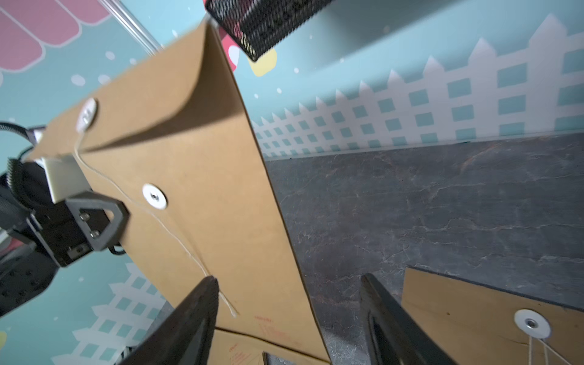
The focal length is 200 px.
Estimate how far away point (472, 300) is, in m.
0.25
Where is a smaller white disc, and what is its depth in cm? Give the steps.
Location: (155, 196)
Edges: (143, 185), (165, 207)
Apparent span = √((165 − 143)² + (207 − 185)²) = 31 px
True span ≈ 2.7 cm
Distance from the camera = focal length × true span ÷ apparent span = 200 × 2.7 ÷ 31 = 17.4 cm
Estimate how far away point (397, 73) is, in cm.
38.1
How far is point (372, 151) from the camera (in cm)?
50.2
